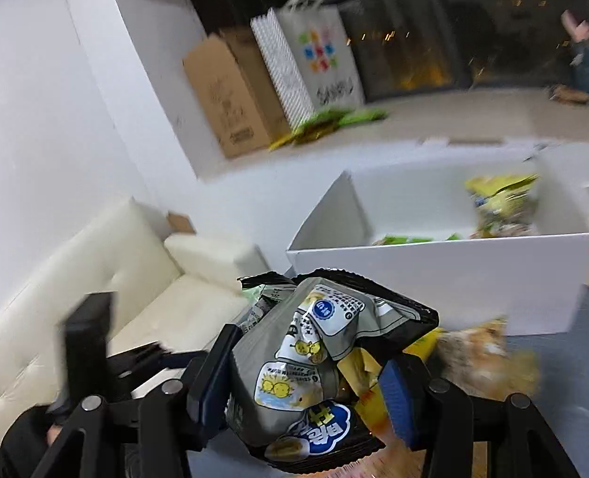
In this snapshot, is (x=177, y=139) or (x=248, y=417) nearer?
(x=248, y=417)

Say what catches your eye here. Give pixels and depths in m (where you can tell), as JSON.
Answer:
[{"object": "white box", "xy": [440, 279], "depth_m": 0.219}, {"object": "cream sofa", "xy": [88, 289]}, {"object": "paper bag", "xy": [309, 59], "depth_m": 0.745}, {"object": "cardboard box", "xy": [234, 92], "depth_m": 0.760}]

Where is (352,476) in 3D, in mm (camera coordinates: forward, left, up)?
(154, -41, -173)

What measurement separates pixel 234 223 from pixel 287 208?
0.927 feet

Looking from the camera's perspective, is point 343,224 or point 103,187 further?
point 103,187

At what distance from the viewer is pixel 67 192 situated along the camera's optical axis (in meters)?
1.006

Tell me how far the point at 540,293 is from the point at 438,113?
465 millimetres

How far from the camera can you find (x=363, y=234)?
1.454 ft

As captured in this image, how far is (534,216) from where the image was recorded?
29.2 centimetres

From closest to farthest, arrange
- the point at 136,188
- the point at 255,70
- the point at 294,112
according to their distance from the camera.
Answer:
the point at 255,70, the point at 294,112, the point at 136,188

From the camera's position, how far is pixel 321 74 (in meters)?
0.787

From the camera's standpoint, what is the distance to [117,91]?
0.901 meters

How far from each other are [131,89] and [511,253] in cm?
114.7

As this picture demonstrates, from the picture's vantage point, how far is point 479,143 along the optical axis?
1.085 ft

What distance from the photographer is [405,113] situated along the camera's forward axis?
597 millimetres

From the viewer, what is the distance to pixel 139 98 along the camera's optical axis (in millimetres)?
826

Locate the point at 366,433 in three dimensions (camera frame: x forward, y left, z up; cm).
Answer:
(8.1, -2.5, -6.7)

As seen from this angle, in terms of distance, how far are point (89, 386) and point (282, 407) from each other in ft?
0.564
